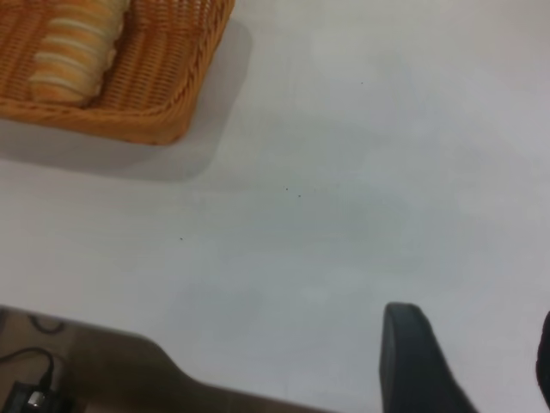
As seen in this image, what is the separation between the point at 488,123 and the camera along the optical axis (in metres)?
0.487

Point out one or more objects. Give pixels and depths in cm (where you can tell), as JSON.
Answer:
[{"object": "black cable", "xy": [50, 368]}, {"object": "basket", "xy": [162, 86], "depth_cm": 50.3}]

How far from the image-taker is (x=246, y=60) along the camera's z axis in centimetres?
53.0

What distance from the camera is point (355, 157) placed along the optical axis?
477mm

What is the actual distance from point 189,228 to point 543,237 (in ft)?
0.974

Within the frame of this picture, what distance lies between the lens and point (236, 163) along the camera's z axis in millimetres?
479

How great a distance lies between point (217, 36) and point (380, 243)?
0.216 metres

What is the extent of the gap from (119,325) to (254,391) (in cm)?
12.0

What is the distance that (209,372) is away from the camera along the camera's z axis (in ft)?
1.314

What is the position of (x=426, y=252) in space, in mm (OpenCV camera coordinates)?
(130, 35, 435)

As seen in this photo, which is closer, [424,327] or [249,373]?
[424,327]

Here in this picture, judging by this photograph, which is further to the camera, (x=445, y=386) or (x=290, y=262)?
(x=290, y=262)

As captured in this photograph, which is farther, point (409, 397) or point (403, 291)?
point (403, 291)

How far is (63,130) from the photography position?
499 millimetres

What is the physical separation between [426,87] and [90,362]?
1021 millimetres

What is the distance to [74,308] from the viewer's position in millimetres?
425

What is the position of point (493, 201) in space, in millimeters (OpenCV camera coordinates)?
(192, -8, 453)

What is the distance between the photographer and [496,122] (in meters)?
0.488
